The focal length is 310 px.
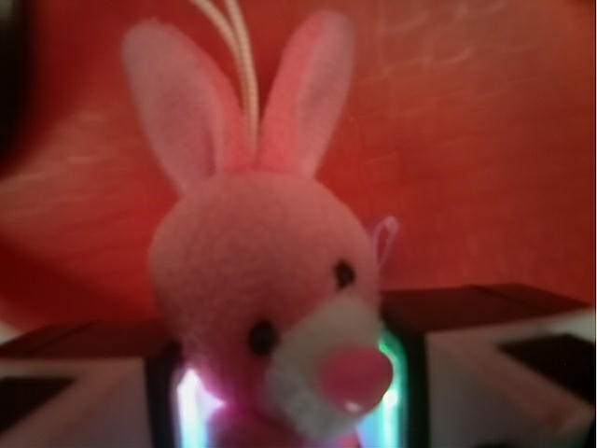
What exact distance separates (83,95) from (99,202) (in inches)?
1.06

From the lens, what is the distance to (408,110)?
0.237 feet

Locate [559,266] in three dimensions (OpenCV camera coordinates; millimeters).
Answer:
(84, 12, 87)

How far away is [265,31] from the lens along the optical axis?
0.210ft

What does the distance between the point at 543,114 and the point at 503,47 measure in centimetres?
2.0

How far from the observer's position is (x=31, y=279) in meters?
0.089

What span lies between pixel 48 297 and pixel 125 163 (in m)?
0.052

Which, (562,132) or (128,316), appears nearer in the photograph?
(562,132)

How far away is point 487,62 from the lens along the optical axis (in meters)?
0.068

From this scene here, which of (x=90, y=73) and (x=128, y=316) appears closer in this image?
(x=90, y=73)

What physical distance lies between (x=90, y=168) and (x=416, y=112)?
0.083 metres

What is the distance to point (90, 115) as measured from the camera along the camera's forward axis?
73mm

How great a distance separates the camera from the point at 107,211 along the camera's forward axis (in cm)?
8.2

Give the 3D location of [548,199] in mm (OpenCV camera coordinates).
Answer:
(74, -8, 80)

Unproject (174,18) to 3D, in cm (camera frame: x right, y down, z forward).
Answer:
(-2.4, -4.6, 6.4)

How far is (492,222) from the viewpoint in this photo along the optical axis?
82 millimetres

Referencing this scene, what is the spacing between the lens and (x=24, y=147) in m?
0.075

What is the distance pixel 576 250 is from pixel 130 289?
136mm

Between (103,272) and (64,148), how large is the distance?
0.036 meters

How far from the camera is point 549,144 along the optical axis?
7.4cm
